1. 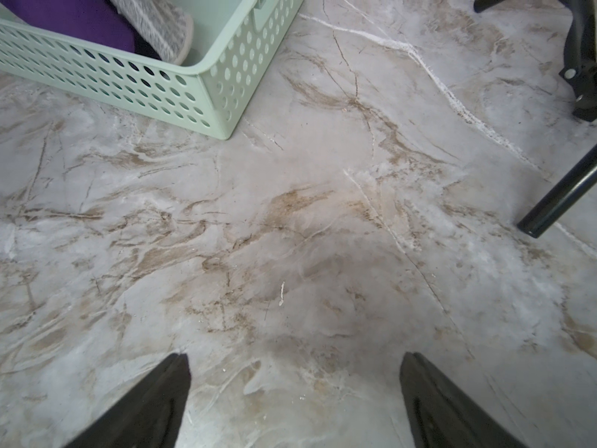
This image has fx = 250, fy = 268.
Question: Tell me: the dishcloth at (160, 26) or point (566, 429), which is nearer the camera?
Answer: Comparing the dishcloth at (160, 26) and point (566, 429), the smaller distance from the camera belongs to point (566, 429).

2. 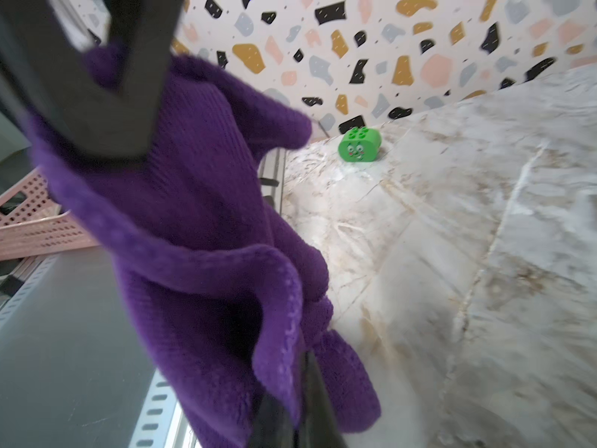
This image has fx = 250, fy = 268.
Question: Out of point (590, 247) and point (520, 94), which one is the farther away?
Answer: Depth comparison of point (590, 247) and point (520, 94): the farther is point (520, 94).

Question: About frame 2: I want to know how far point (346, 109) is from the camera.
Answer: The camera is separated from point (346, 109) by 52.8 cm.

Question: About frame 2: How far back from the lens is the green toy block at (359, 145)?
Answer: Measured from the camera, the green toy block at (359, 145) is 39.0 cm away.

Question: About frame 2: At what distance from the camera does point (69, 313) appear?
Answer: The range from the camera to point (69, 313) is 37.3 cm.

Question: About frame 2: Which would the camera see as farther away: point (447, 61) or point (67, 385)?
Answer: Comparing how far point (447, 61) and point (67, 385) are from the camera, the farther is point (447, 61).

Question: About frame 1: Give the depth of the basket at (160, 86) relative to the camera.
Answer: Measured from the camera, the basket at (160, 86) is 20.6 cm away.

